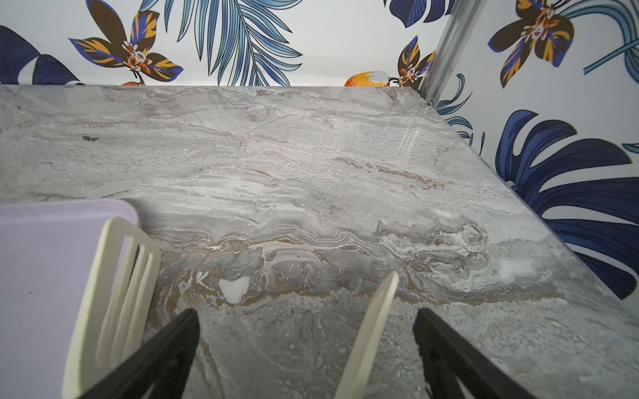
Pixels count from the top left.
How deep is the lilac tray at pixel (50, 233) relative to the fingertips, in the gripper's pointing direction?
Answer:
0.08 m.
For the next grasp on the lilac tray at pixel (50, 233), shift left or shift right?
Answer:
Left.
